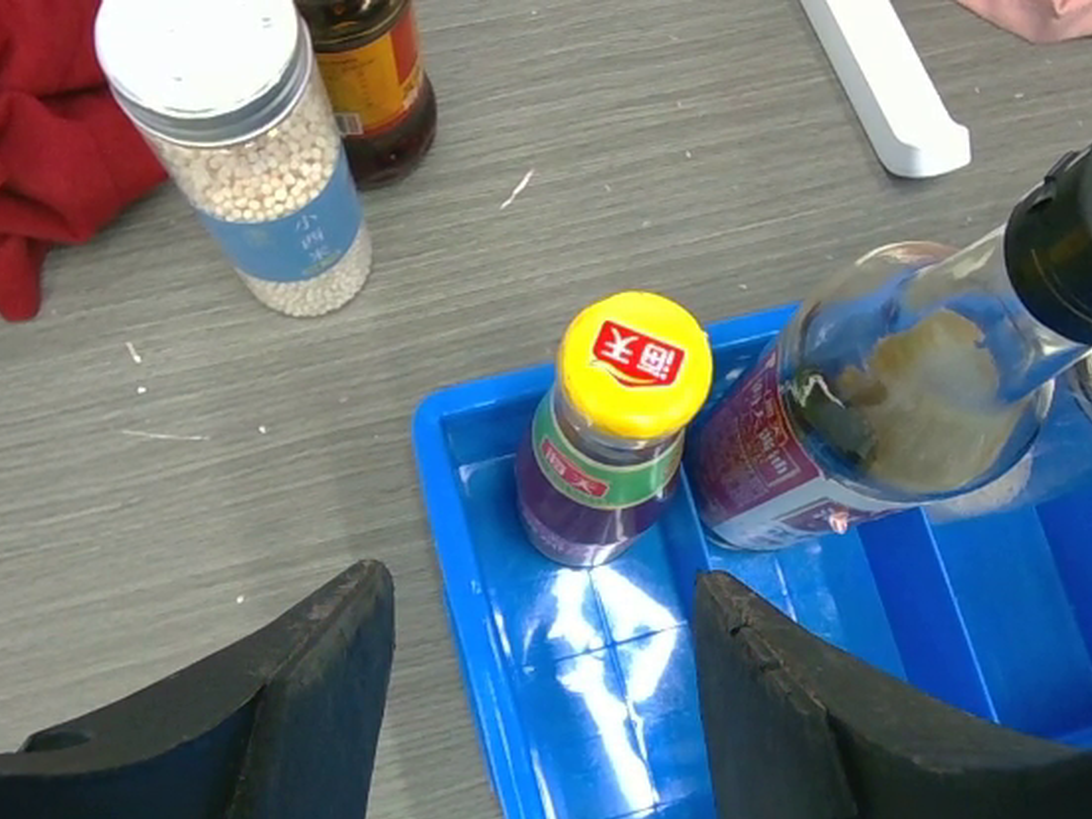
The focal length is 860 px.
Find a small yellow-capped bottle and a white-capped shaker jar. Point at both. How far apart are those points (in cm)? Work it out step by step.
Small yellow-capped bottle: at (598, 459), depth ≈ 20.6 cm
White-capped shaker jar: at (206, 60), depth ≈ 23.8 cm
Gap in the image plane ≈ 15.6 cm
Depth gap = 23.8 − 20.6 = 3.2 cm
Distance = √(gap in the image plane² + depth gap²) = √(15.6² + 3.2²) = 15.9 cm
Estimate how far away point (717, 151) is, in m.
0.407
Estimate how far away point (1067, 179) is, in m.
0.131
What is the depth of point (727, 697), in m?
0.118
